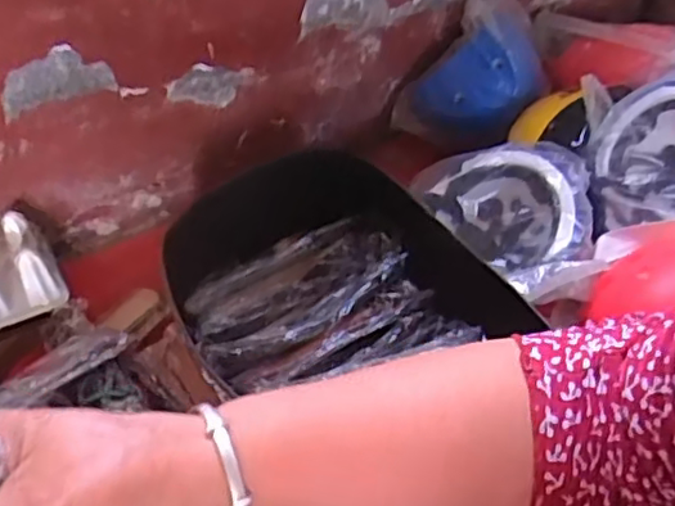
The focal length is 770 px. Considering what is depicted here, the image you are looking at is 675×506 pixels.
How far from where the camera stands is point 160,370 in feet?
3.15

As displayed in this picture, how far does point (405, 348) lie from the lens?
3.147ft

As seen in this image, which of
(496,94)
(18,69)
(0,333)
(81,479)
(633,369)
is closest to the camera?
(81,479)

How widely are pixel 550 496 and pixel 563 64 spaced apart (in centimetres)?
107.4

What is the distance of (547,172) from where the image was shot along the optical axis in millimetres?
1036

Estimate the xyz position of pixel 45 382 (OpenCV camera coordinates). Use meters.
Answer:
(-0.328, 0.146, 0.875)

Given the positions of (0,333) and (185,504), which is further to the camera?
(0,333)

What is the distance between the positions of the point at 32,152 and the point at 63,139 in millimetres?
41

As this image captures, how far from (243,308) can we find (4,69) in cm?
39.9

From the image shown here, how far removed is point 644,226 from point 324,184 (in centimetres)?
44.0

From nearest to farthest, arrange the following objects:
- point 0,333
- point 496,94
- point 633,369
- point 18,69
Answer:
point 633,369
point 18,69
point 0,333
point 496,94

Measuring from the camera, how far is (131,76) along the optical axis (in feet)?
3.27

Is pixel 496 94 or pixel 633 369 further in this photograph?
pixel 496 94

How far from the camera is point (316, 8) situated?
3.536 feet

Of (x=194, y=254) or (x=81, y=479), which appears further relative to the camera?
(x=194, y=254)

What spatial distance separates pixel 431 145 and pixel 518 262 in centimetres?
33.1

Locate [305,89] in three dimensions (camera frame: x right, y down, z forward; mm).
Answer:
(-48, -246, 1155)

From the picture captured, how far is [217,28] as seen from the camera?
3.327 feet

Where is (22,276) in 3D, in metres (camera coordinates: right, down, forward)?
(-0.399, 0.030, 0.989)

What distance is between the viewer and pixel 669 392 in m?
0.31

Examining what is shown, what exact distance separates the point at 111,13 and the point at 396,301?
0.49 m

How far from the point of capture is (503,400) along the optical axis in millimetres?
345

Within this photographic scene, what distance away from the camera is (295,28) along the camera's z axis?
108.2 centimetres
